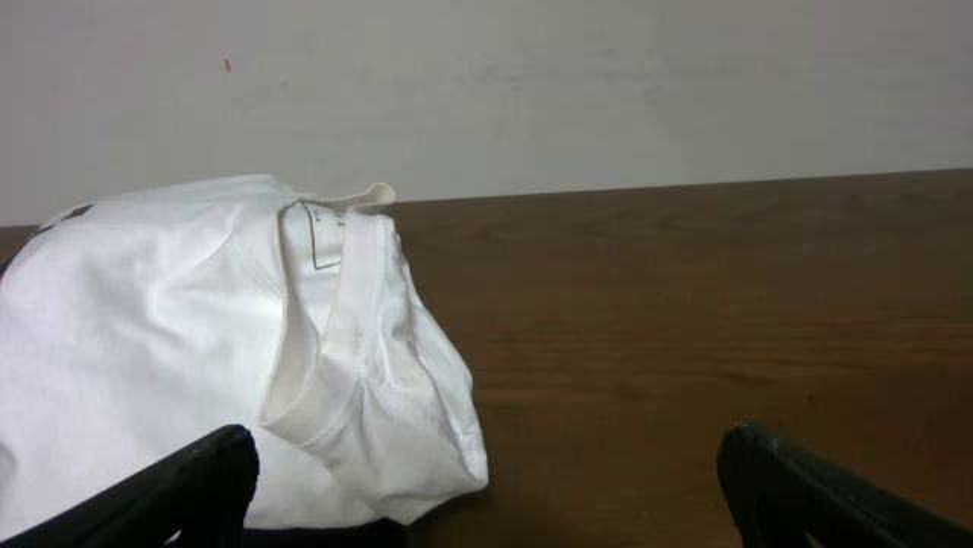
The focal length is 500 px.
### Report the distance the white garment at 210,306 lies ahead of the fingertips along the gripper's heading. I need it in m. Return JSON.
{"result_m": 0.102}

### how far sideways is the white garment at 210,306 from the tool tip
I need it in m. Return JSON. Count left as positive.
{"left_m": 0.113}

